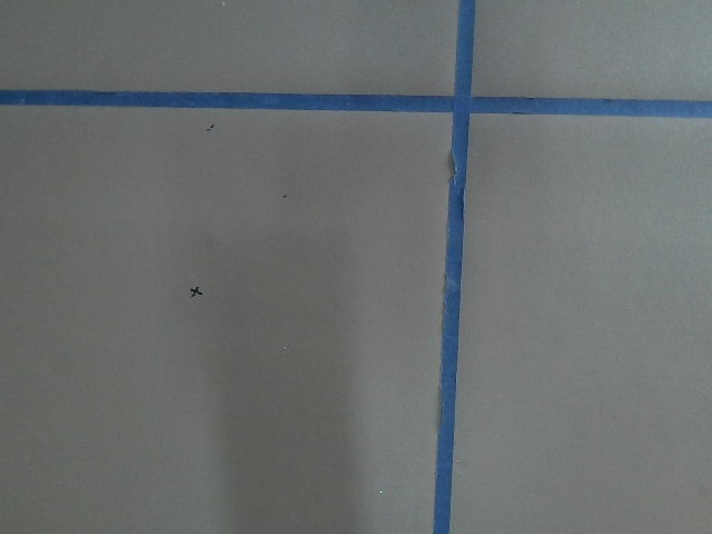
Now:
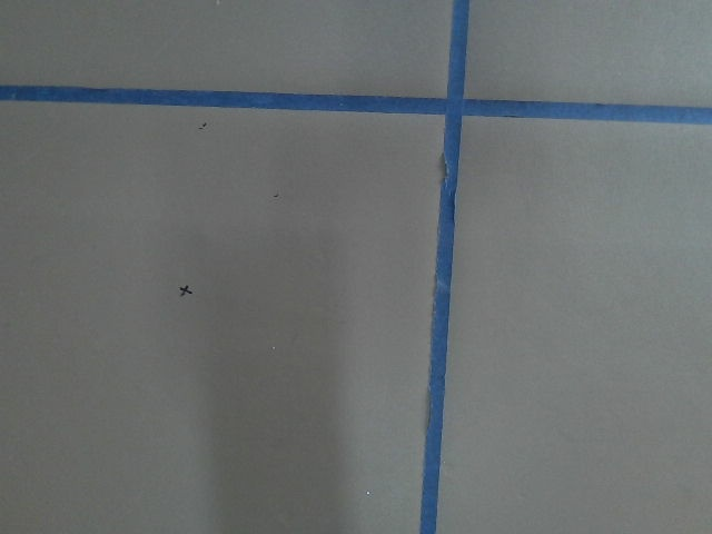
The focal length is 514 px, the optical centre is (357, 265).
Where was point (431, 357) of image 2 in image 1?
[441, 356]
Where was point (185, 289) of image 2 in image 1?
[195, 290]
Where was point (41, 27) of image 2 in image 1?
[49, 31]
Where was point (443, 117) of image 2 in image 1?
[450, 115]
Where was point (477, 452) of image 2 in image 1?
[490, 450]
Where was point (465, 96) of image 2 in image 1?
[472, 93]
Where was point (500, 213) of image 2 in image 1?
[509, 210]
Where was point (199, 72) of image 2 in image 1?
[206, 74]
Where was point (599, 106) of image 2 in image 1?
[607, 101]
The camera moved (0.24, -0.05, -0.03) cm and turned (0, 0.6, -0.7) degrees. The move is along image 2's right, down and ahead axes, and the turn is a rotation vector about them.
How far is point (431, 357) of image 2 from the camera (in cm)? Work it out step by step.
Same point in image 1: (441, 356)
Lens distortion: small
Without the rotation = (441, 356) rotated by (0, -0.6, 0.7) degrees = (434, 357)
Disparity in x = 434 − 431 = 3 px, too small to triangulate
Depth ≈ 32.9 cm
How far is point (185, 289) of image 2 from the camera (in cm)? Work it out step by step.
Same point in image 1: (195, 290)
Lens distortion: small
Without the rotation = (195, 290) rotated by (0, -0.6, 0.7) degrees = (189, 288)
Disparity in x = 189 − 185 = 4 px, too small to triangulate
Depth ≈ 33.5 cm
